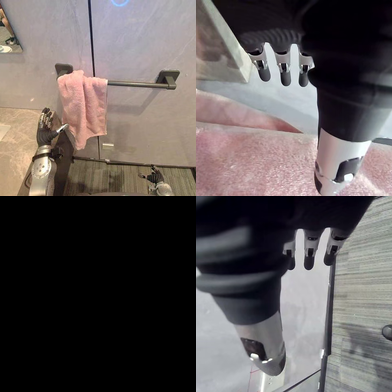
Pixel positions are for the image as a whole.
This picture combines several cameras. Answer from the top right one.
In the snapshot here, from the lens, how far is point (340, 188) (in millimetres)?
82

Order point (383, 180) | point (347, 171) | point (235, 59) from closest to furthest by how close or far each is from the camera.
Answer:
point (347, 171) < point (383, 180) < point (235, 59)

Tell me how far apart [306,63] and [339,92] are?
106 millimetres

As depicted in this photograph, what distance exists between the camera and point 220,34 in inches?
5.80

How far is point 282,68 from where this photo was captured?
163 mm

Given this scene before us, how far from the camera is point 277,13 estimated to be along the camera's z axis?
0.214 feet

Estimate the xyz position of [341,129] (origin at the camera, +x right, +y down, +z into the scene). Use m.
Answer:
(0.024, 0.016, 0.059)

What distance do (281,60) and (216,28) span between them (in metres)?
0.07

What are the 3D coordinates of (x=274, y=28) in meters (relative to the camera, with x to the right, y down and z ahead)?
(-0.011, -0.042, 0.078)

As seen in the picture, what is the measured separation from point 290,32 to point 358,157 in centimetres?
8.5

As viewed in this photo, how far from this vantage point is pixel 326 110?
0.199 feet

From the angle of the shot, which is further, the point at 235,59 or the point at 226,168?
the point at 235,59

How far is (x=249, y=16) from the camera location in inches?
2.92

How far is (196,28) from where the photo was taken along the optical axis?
140 mm

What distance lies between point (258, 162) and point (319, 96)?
0.12m

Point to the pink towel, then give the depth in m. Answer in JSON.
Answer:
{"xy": [236, 163], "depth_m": 0.140}

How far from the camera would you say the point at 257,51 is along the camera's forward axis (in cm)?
13.1

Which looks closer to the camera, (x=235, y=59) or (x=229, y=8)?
(x=229, y=8)
